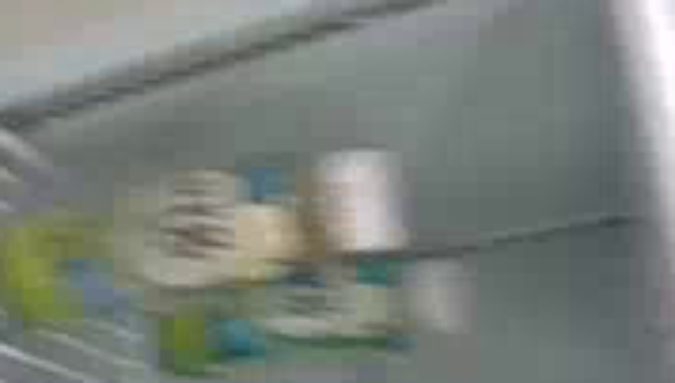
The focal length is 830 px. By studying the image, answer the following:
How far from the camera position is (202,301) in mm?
342

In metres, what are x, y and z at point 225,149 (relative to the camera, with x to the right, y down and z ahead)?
(-0.060, -0.022, 0.431)

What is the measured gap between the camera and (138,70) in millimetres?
363

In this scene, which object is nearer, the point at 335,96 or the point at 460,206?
the point at 335,96

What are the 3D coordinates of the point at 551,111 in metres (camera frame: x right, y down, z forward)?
(0.103, -0.038, 0.433)

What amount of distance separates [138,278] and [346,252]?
86 millimetres

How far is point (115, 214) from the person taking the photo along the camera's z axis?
13.17 inches

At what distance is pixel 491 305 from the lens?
23.25 inches

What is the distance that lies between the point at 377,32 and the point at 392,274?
14.4 cm

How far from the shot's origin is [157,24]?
337mm

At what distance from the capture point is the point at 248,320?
459mm

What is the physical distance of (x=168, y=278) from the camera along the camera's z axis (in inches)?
12.93

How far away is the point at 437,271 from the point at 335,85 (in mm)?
122

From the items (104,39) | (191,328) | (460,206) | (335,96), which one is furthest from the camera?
(460,206)

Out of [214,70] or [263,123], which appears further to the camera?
[263,123]

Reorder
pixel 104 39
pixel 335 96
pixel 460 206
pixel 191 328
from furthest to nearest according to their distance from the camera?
1. pixel 460 206
2. pixel 191 328
3. pixel 335 96
4. pixel 104 39

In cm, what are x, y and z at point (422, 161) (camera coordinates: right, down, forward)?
(4.4, -1.6, 46.8)

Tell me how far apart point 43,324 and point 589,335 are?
0.362 meters

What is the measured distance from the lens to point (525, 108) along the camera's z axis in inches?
16.74

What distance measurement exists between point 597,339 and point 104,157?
338mm

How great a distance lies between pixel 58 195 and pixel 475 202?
25.2cm

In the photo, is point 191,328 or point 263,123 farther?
point 191,328

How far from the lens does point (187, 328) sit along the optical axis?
0.468 meters
